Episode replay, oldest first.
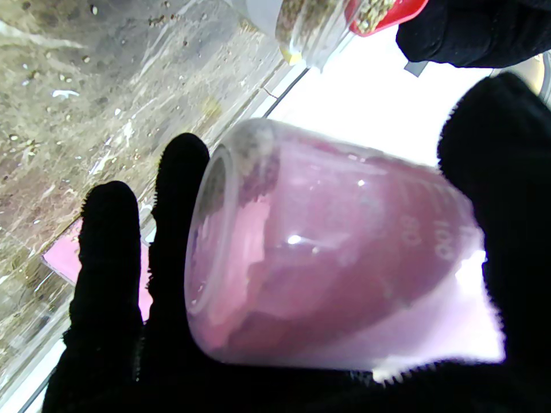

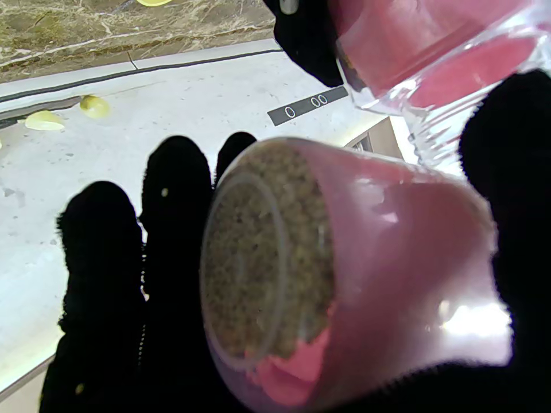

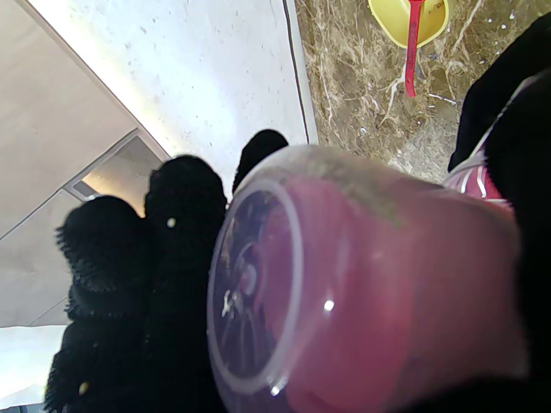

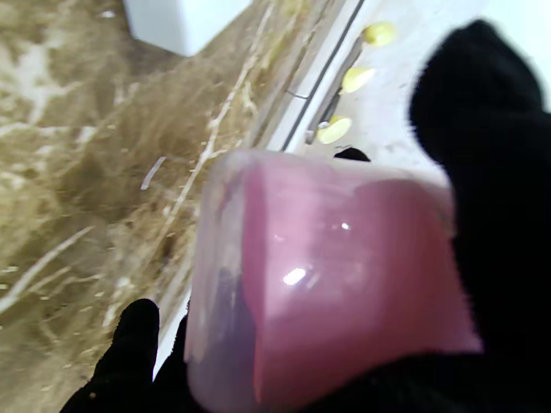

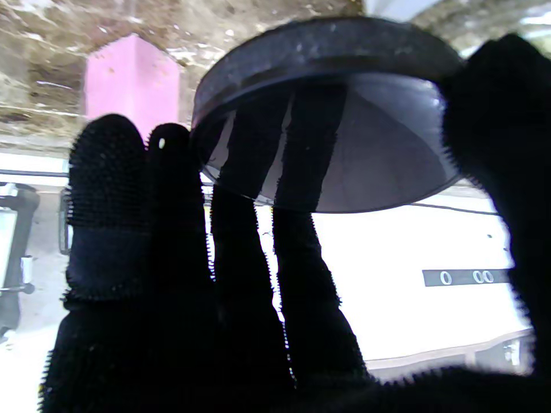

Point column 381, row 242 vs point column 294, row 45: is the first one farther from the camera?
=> Yep
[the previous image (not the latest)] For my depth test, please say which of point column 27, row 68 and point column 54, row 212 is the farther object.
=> Point column 54, row 212 is deeper.
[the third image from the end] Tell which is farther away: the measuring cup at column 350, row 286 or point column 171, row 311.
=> Farther: point column 171, row 311
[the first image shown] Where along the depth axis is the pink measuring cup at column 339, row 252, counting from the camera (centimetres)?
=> That's 7.1 cm.
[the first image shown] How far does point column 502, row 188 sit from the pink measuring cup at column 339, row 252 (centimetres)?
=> Approximately 3.3 cm.
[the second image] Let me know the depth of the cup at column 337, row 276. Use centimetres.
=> Close to 6.2 cm.
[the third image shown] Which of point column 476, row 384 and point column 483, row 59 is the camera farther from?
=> Point column 483, row 59, it's more distant.
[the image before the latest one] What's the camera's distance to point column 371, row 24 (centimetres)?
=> Somewhere near 47.6 cm.
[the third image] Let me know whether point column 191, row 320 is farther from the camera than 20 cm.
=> Nope
